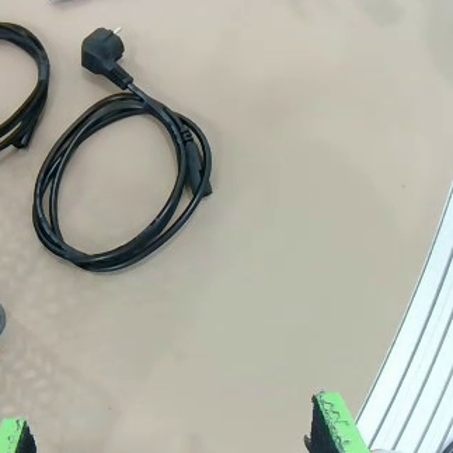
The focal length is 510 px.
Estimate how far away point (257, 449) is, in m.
0.39
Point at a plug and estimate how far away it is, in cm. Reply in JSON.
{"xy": [104, 48], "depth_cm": 43.5}
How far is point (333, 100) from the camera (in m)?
0.46
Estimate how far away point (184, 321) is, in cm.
41.2
